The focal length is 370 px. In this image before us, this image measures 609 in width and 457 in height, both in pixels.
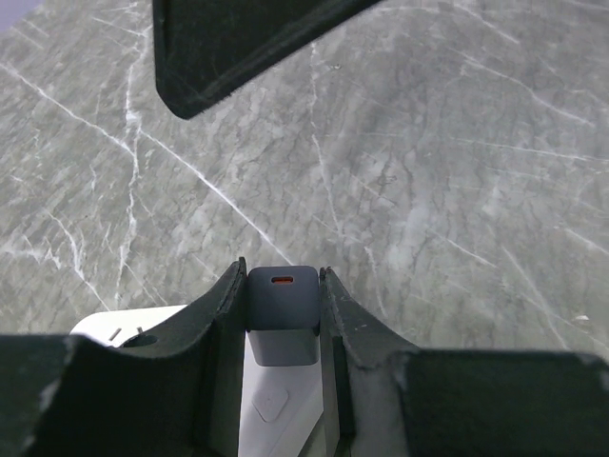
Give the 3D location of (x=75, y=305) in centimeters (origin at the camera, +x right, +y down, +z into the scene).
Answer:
(-14.7, 4.8, 23.9)

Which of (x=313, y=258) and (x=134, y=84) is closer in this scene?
(x=313, y=258)

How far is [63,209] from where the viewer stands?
28.4cm

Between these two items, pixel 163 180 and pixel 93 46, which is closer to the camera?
pixel 163 180

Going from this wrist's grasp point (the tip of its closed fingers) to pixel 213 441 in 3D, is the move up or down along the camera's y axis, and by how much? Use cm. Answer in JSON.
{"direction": "down", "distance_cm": 2.7}

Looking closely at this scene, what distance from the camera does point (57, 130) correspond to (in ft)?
1.098

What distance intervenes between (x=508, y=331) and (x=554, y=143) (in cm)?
14.4

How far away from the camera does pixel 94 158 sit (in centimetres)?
30.9

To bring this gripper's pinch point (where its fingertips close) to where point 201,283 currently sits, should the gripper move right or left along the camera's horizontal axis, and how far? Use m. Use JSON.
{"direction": "left", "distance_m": 0.058}

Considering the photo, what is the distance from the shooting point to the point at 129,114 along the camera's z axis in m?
0.332

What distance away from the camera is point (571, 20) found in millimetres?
319

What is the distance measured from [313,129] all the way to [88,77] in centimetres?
25.1

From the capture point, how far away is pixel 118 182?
29.1cm

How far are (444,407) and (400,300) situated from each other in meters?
0.189

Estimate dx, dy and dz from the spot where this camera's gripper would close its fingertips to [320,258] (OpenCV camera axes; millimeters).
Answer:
(16, 0, 84)

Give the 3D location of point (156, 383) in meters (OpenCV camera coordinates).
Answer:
(-0.020, 0.021, 0.051)

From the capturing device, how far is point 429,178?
253 mm

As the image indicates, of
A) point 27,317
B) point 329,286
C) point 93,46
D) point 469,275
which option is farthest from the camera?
point 93,46

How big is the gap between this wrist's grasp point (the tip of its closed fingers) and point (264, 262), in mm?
90

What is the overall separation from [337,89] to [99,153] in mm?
207

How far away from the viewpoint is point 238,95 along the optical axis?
325mm

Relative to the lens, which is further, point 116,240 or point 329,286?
point 116,240

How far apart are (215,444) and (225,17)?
0.097 m

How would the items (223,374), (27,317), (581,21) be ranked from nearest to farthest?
(223,374) → (27,317) → (581,21)

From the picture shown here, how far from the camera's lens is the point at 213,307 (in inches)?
3.93

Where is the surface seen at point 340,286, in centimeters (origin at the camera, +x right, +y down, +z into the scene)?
(1.2, 1.7, 11.8)

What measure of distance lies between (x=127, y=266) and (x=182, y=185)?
0.071m
